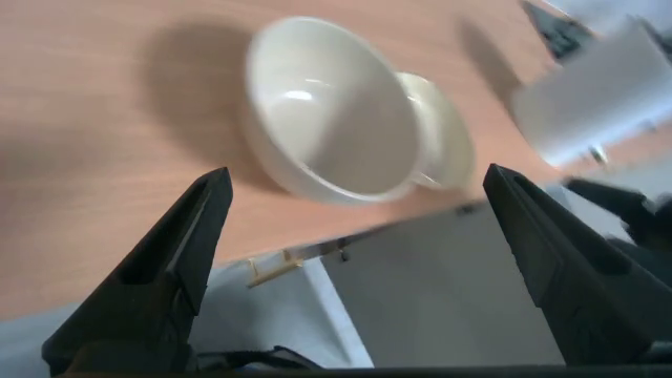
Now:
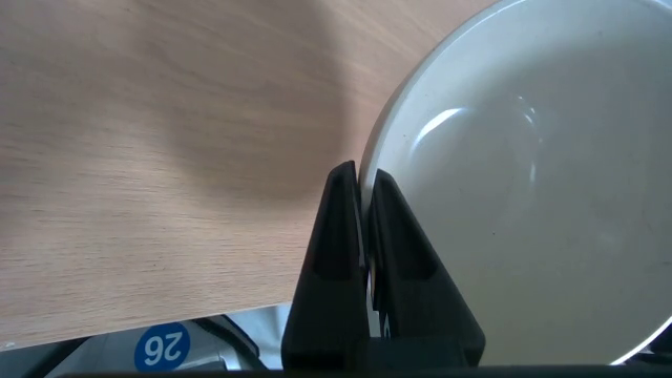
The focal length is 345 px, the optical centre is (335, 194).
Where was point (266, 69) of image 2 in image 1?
[208, 90]
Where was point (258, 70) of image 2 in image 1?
[203, 92]
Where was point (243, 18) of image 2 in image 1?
[183, 65]
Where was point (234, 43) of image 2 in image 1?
[182, 81]
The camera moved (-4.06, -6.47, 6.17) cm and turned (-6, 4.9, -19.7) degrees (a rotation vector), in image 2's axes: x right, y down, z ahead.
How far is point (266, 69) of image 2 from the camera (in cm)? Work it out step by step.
In image 1: (208, 90)
Lens distortion: small
Without the rotation = (208, 90) rotated by (6, -4.9, 19.7) degrees = (220, 0)
Disparity in y = 0 − 69 = -69 px
Pixels from centre = 0 − 194 = -194 px
Depth = (focal length × move down − pixels from centre × move ahead) ÷ disparity = (345 × (-6.47) − (-194) × 6.17) ÷ (-69) = (-2232.15 − (-1196.98)) ÷ (-69) = -1035.17 ÷ (-69) = 15.0 cm
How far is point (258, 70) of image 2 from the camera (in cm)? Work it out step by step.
In image 1: (203, 92)
Lens distortion: small
Without the rotation = (203, 92) rotated by (6, -4.9, 19.7) degrees = (214, 0)
Disparity in y = 0 − 70 = -70 px
Pixels from centre = 0 − 194 = -194 px
Depth = (focal length × move down − pixels from centre × move ahead) ÷ disparity = (345 × (-6.47) − (-194) × 6.17) ÷ (-70) = (-2232.15 − (-1196.98)) ÷ (-70) = -1035.17 ÷ (-70) = 14.8 cm
